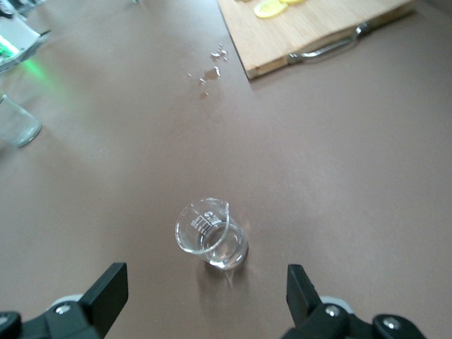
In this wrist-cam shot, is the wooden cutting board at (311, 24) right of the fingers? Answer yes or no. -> Yes.
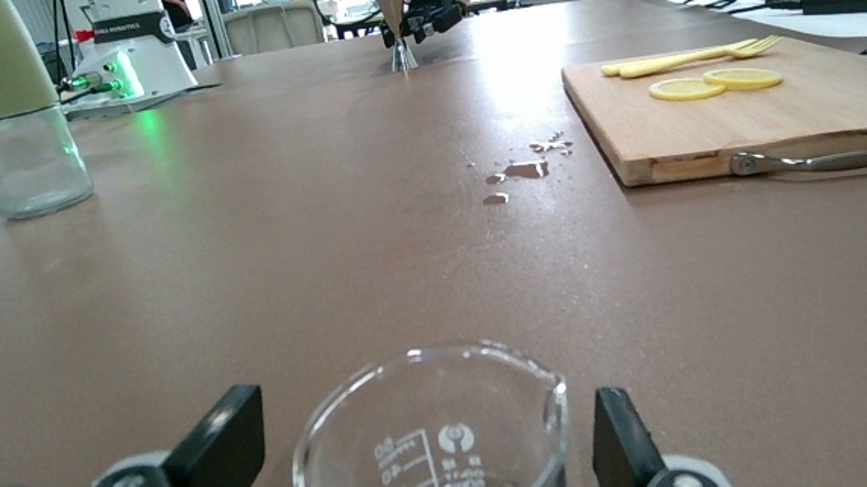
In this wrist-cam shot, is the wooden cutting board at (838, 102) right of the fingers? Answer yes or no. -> Yes.
